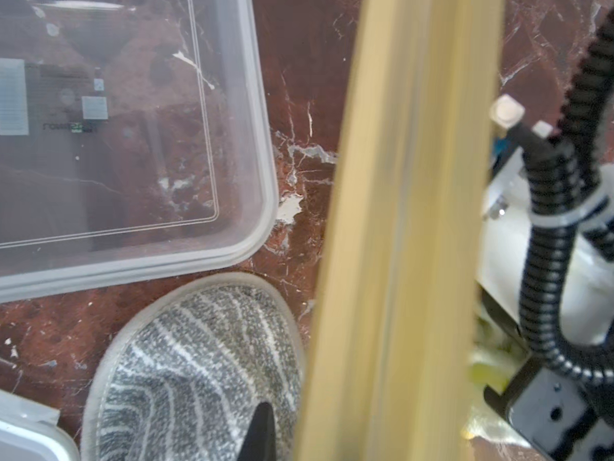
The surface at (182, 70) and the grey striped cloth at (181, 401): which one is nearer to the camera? grey striped cloth at (181, 401)
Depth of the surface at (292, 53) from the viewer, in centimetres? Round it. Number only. 21
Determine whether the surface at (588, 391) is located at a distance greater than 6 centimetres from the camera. Yes.
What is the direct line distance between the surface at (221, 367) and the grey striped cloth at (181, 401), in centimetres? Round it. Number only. 2
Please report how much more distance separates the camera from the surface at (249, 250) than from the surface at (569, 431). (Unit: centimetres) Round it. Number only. 7
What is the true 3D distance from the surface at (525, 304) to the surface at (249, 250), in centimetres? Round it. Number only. 13
